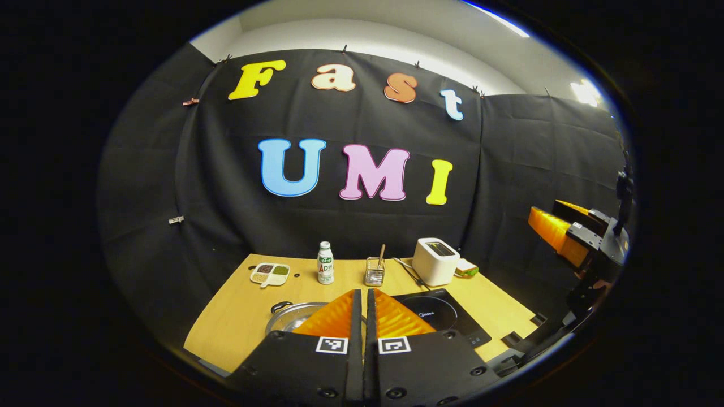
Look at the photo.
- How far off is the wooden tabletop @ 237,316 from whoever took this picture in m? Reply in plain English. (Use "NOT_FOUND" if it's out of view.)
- It's 0.382m away.
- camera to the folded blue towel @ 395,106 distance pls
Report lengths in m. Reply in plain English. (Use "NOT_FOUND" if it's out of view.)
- NOT_FOUND
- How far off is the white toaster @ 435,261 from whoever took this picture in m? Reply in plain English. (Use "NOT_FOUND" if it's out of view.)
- It's about 0.632m away.
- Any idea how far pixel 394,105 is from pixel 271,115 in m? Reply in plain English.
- The distance is about 0.639m.
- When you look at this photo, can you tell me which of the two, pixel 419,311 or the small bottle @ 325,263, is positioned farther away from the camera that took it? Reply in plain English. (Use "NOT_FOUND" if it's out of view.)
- The small bottle @ 325,263, it's more distant.
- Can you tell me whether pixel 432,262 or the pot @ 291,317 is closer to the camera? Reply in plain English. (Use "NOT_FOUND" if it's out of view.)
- It looks like the pot @ 291,317 is nearer.
